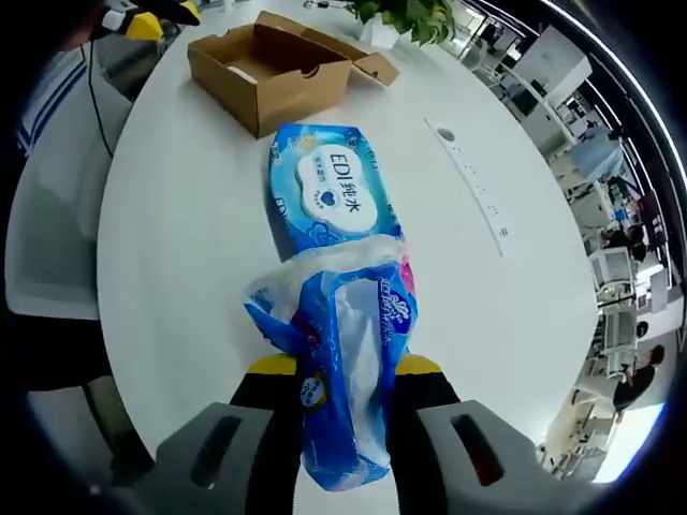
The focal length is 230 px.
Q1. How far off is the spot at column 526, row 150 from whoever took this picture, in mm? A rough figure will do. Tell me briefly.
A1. I'd estimate 481mm.

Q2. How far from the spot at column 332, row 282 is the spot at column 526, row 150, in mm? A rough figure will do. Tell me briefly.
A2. I'd say 774mm.

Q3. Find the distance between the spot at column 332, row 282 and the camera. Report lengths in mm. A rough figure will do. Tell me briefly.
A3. The depth is 85mm.

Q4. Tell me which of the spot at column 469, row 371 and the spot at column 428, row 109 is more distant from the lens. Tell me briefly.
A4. the spot at column 428, row 109

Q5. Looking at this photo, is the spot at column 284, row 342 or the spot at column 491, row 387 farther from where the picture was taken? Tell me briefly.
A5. The spot at column 491, row 387, it's more distant.

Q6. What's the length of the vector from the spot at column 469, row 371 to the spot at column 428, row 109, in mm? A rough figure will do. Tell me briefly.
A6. Somewhere around 476mm.

